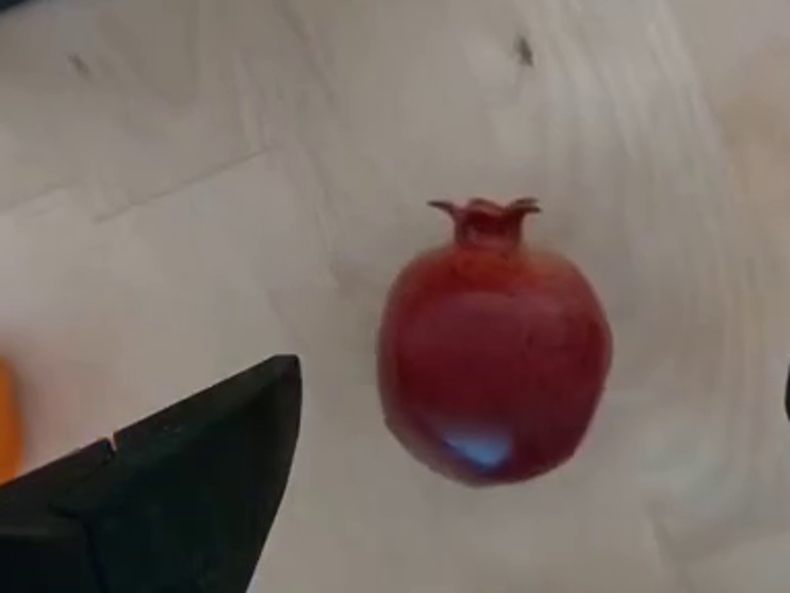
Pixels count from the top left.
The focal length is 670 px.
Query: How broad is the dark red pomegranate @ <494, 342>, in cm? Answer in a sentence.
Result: The dark red pomegranate @ <494, 342> has a width of 4.2 cm.
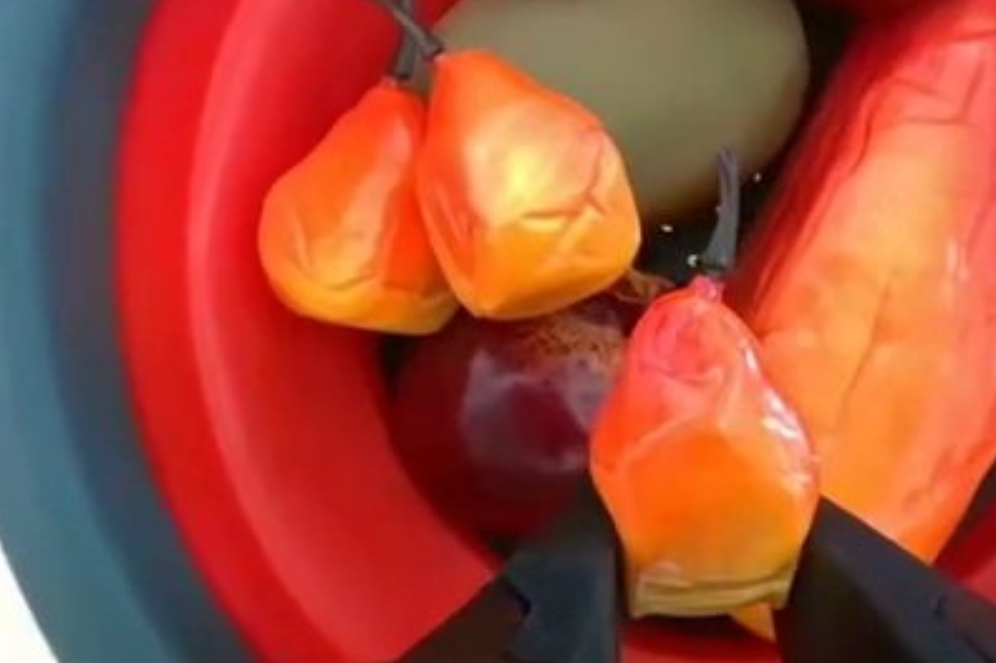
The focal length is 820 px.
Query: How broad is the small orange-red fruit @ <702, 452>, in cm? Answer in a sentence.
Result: The small orange-red fruit @ <702, 452> has a width of 2.4 cm.
